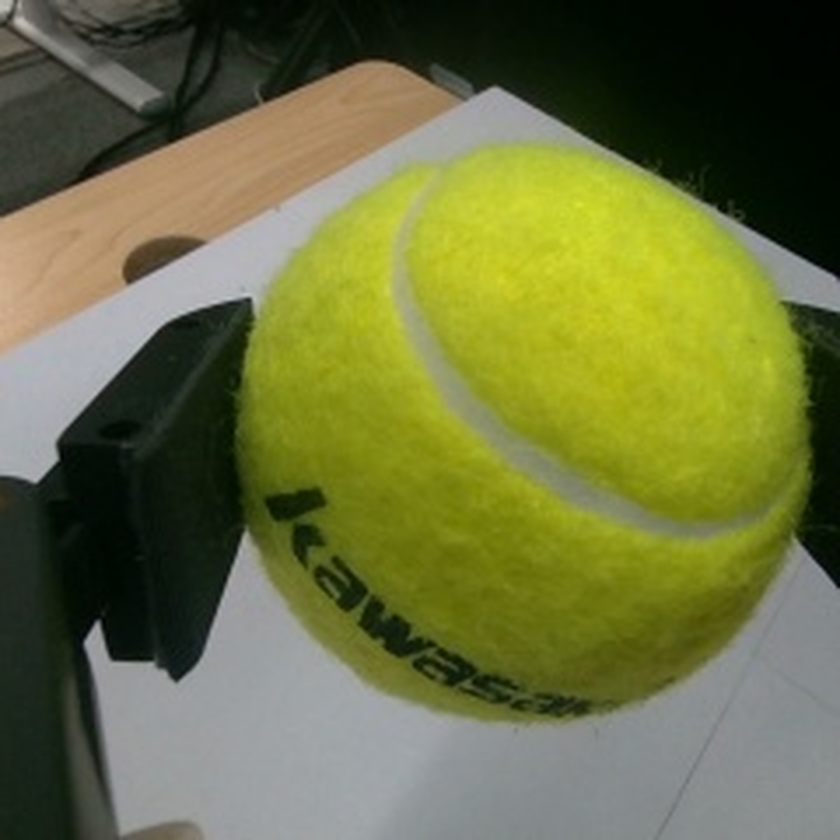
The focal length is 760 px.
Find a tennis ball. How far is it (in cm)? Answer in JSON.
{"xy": [519, 428], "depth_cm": 6.9}
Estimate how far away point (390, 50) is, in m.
1.382
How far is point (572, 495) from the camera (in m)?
0.070
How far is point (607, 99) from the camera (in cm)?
112.1
